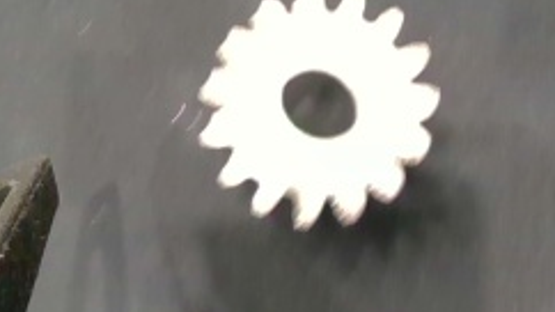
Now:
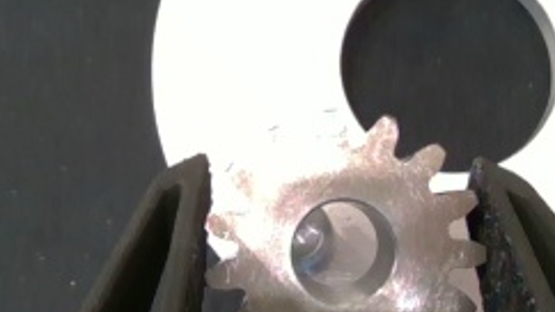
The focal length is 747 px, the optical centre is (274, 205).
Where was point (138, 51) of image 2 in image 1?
out of view
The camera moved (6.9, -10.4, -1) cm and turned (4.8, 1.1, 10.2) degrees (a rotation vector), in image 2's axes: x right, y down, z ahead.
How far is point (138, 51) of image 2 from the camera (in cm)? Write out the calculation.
Same point in image 1: out of view, so can't triangulate
Estimated depth ≈ 18.6 cm
